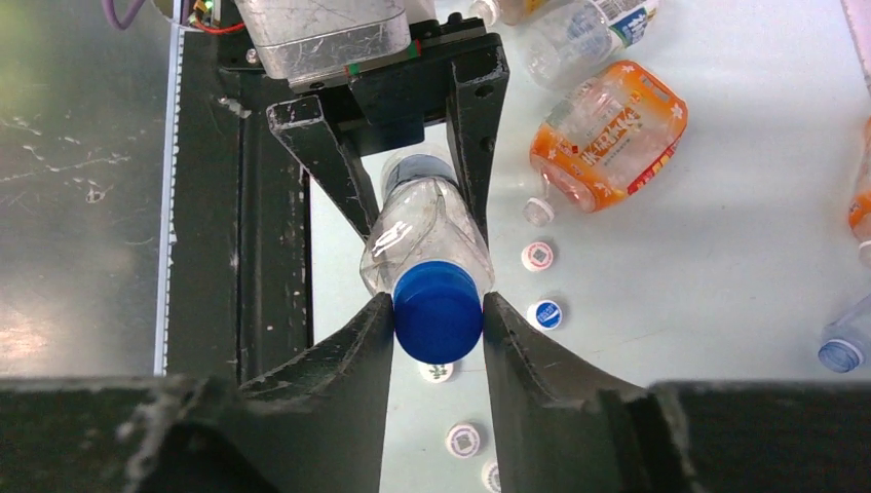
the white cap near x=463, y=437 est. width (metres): 0.029
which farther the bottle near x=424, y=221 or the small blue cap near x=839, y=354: small blue cap
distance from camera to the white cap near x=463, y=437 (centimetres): 39.5
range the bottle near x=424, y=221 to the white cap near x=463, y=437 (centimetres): 27.2
